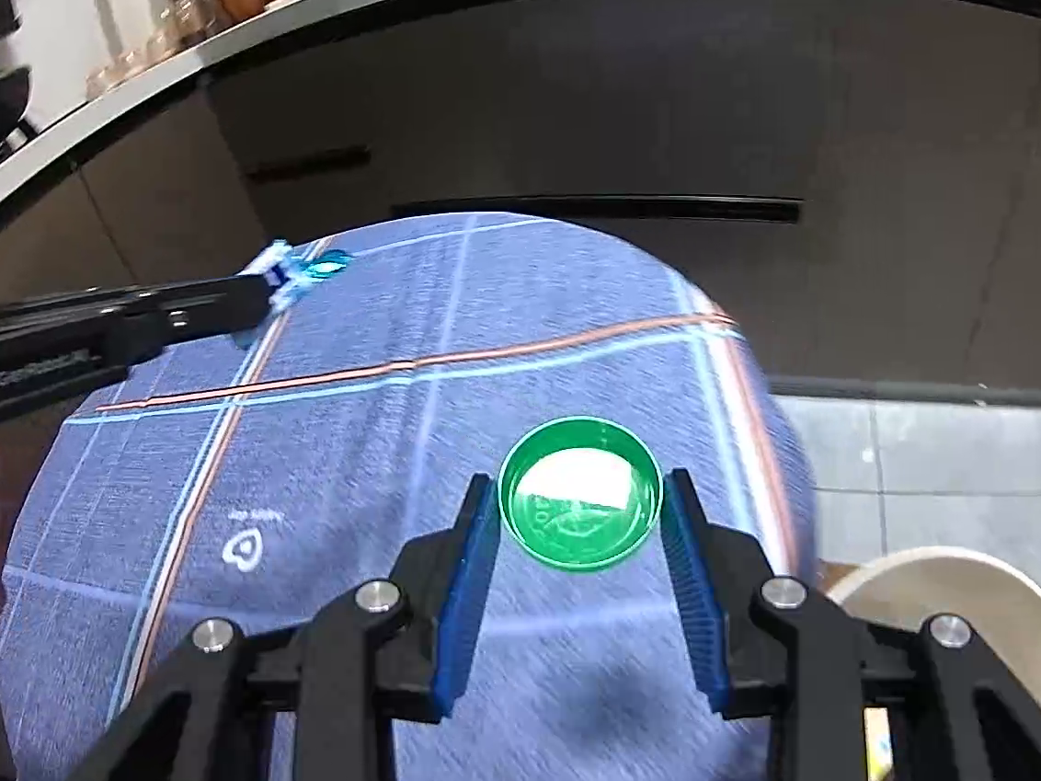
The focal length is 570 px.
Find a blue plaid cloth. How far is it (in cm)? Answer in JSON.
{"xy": [231, 482], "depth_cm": 27.8}
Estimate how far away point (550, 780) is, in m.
0.151
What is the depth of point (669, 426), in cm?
26.6
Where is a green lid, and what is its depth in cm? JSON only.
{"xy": [578, 487], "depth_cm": 12.5}
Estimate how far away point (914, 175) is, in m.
0.653
